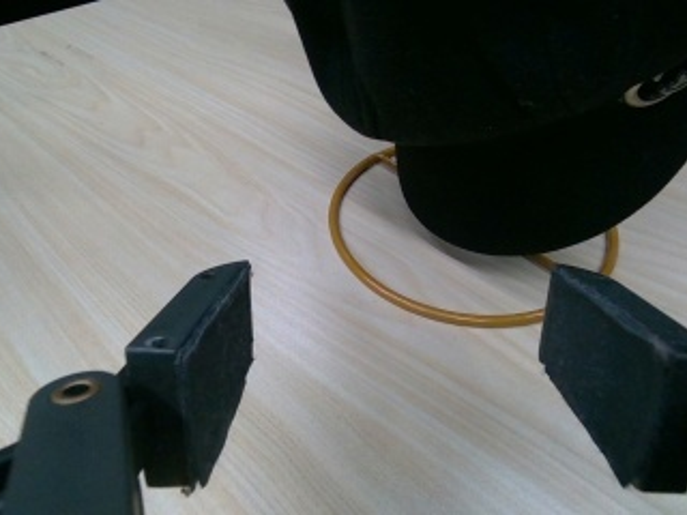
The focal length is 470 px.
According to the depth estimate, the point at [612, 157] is 164 millimetres from the camera.
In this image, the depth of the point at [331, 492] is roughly 168 millimetres.
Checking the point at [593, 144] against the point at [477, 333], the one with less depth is the point at [593, 144].
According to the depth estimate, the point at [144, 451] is 70 millimetres from the camera.
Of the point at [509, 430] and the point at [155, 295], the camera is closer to the point at [509, 430].
